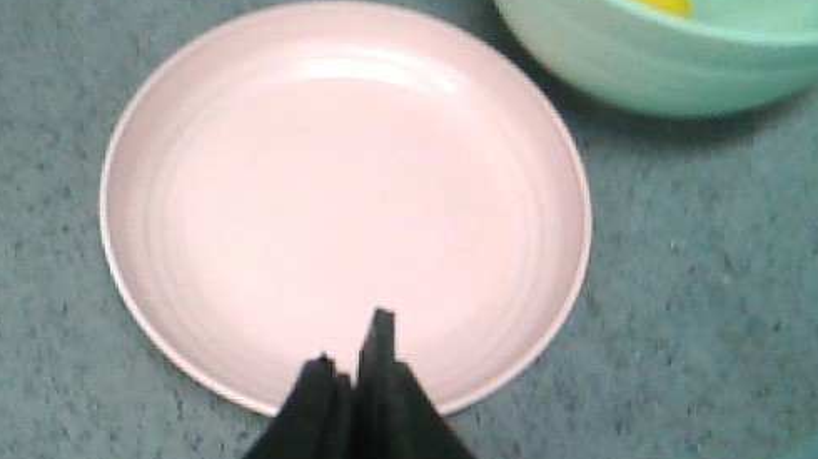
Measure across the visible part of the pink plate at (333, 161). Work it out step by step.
Real size ≈ 19.6 cm
Edges: (100, 207), (588, 207)
Size in pixels = 588 − 100 = 488 px
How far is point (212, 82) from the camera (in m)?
0.372
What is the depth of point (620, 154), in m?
0.385
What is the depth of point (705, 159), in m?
0.386
